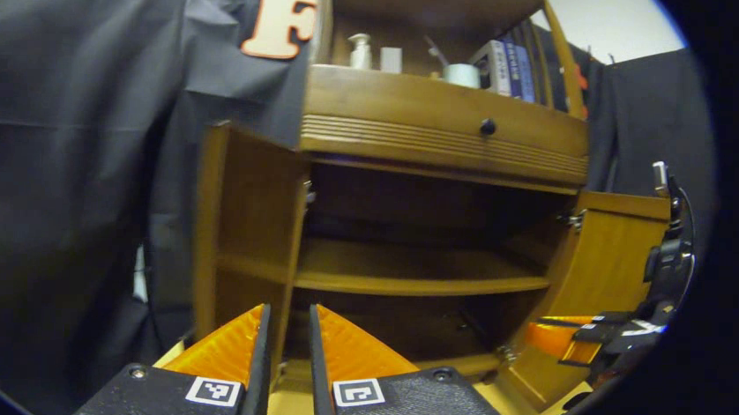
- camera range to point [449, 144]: 0.38 meters
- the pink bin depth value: no pink bin in this image
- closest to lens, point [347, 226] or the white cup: the white cup
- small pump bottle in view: yes
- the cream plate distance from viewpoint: no cream plate in view
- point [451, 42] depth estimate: 0.72 meters
